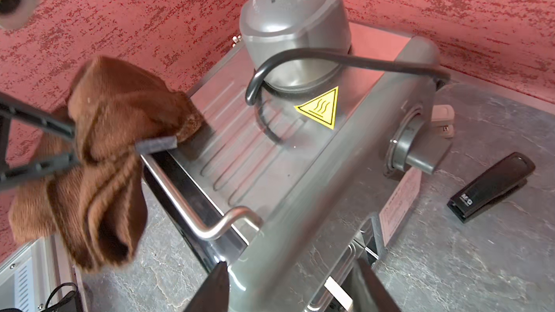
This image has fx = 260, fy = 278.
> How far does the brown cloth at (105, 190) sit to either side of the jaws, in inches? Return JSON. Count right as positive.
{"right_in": -4.4}
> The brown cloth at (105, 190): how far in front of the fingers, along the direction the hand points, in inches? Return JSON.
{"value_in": 2.6}
